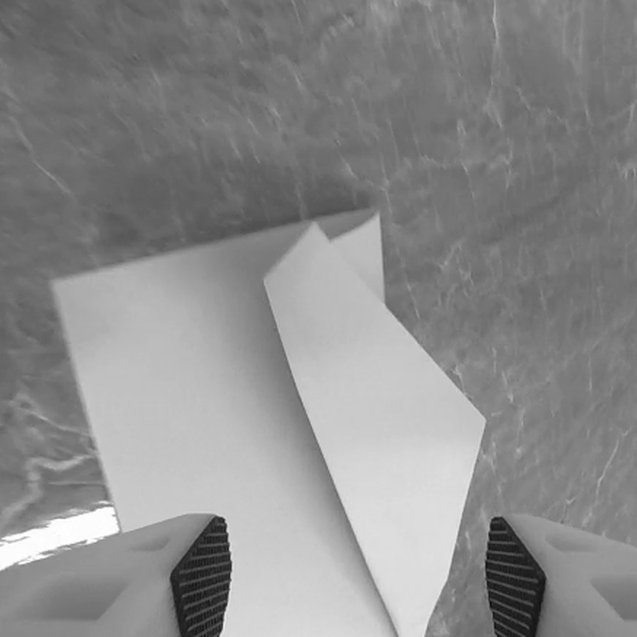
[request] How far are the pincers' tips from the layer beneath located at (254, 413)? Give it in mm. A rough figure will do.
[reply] about 71 mm
